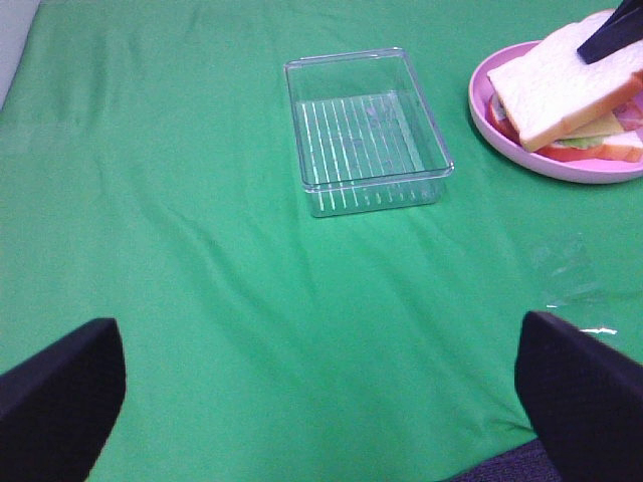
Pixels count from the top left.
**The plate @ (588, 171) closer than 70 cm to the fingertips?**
yes

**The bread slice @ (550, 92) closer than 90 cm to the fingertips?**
yes

